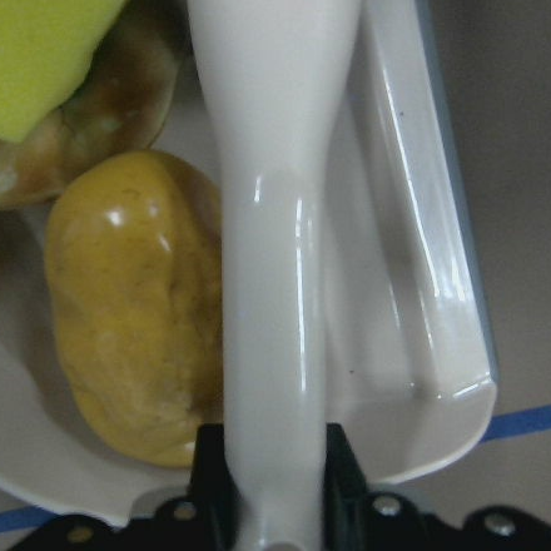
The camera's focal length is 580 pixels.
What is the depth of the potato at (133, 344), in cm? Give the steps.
Real span ~ 8.2 cm
Edges: (131, 152), (135, 459)
Span in pixels = sqrt((135 - 131)**2 + (459 - 152)**2) = 307 px
Distance = focal length * real span / span in pixels = 580 * 8.2 / 307 = 15.5 cm
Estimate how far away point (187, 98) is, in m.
0.188
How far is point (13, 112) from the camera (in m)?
0.135
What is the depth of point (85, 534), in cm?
10.4
